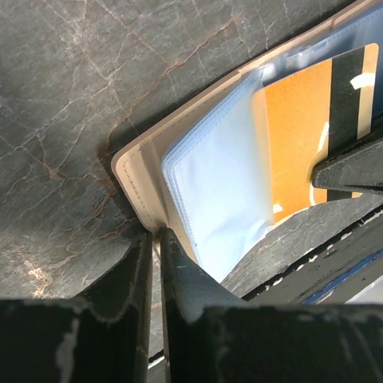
Report the depth difference of point x=316, y=246 with respect to the orange card at pixel x=295, y=136. Use centimetres. Around 9.8 centimetres deeper.
which is deeper point x=307, y=197 or point x=31, y=71 Point x=307, y=197, it's more distant.
i need the depth for point x=109, y=39
Use centimetres. About 9.8 centimetres from the camera.
For the log: distance between point x=251, y=227 and the orange card at pixel x=295, y=136 (centimetres)? approx 5.2 centimetres
How far away from the viewer does point x=258, y=155 sit (centimetres)? The camera is 15.5 centimetres from point x=258, y=155.
Depth reading at point x=251, y=227 (centimetres)? I'd say 18.3 centimetres.
